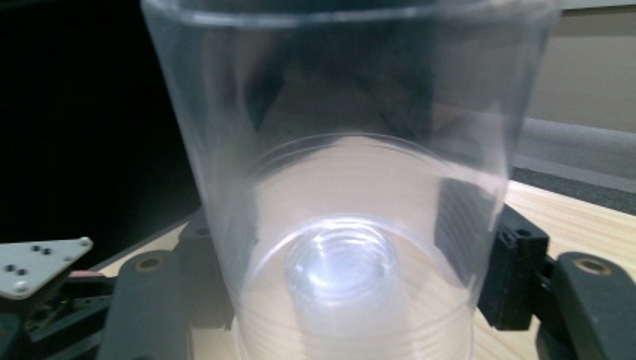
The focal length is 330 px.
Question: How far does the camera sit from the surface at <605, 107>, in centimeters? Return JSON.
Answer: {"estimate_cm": 128}

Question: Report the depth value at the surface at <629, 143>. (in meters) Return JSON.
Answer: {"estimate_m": 1.31}

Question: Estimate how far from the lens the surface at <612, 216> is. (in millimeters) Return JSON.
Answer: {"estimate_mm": 364}

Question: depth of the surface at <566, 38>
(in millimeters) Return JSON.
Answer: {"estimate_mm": 1282}

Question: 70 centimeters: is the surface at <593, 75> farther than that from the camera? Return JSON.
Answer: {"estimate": true}

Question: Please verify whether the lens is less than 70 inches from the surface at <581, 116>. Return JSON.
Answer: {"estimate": true}

